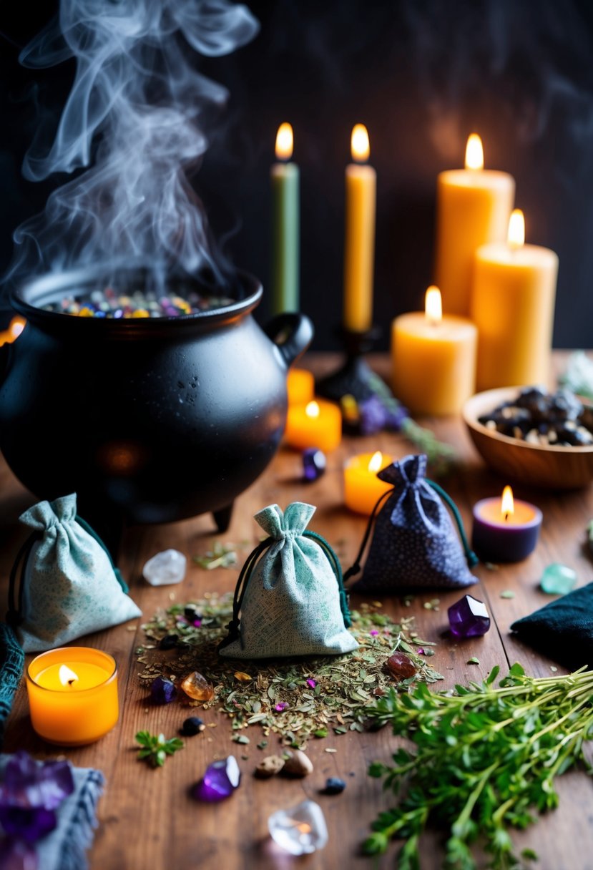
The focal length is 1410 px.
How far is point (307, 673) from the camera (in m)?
0.85
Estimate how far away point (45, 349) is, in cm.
90.8
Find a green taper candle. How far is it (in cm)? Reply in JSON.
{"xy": [285, 225], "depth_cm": 117.7}
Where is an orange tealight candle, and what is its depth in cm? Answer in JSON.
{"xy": [73, 695], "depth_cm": 79.1}
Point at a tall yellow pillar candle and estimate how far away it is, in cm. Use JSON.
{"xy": [359, 235], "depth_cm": 119.1}
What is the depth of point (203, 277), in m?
1.04
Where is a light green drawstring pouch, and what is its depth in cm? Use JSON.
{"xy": [64, 579], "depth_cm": 86.8}
